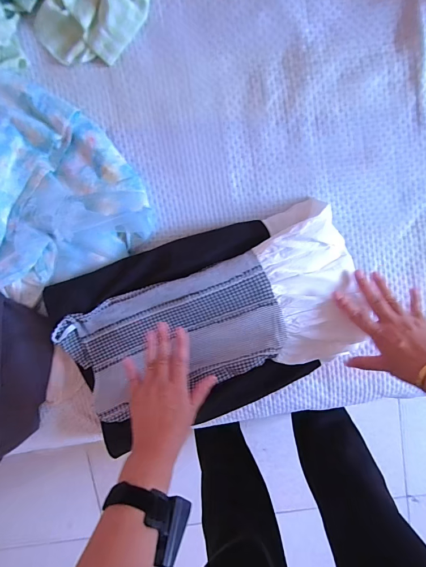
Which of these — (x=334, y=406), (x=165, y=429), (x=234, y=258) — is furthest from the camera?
(x=334, y=406)

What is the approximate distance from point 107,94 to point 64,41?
0.087m

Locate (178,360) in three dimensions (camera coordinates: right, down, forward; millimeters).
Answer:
(-48, 108, 470)

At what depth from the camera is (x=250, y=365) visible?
0.500 metres

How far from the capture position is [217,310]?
50.5cm

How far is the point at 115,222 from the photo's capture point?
0.518 metres

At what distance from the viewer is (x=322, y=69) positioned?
493mm

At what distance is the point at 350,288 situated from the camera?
0.506 metres

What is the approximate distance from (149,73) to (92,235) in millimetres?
255

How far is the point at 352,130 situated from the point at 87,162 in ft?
1.315

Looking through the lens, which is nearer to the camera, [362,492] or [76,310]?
[76,310]

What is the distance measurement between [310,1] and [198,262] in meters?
0.412

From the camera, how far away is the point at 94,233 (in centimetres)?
51.5

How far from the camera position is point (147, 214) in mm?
516

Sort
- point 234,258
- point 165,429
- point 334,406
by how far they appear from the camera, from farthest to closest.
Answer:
point 334,406 → point 234,258 → point 165,429

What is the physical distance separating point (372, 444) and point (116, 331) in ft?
3.254

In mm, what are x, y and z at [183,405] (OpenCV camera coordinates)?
(-40, 164, 453)

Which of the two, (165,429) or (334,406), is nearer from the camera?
(165,429)

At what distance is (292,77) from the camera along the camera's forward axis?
49.7cm

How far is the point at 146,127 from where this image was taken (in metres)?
0.510

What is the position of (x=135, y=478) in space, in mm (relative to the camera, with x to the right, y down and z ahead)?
(-92, 232, 400)

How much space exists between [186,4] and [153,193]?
0.271 m
